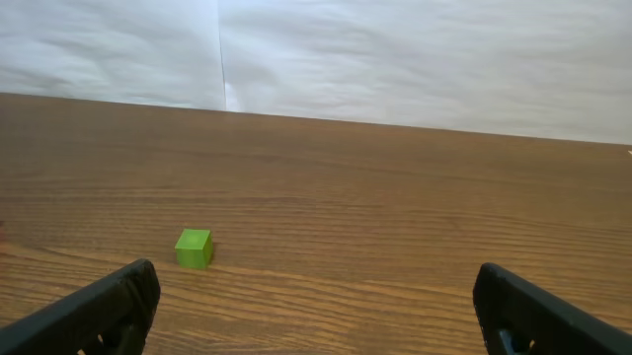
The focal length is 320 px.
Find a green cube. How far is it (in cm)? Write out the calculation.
Pixel: (194, 248)
Edge pixels: (194, 229), (194, 267)
Span in the image = 267 − 229 = 38 px
Physical span ≈ 3.7 cm
Depth = focal length × physical span / span in the image = 320 × 3.7 / 38 = 31.2 cm
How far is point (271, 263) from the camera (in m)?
0.326
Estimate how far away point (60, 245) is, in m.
0.331
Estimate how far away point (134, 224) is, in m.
0.362
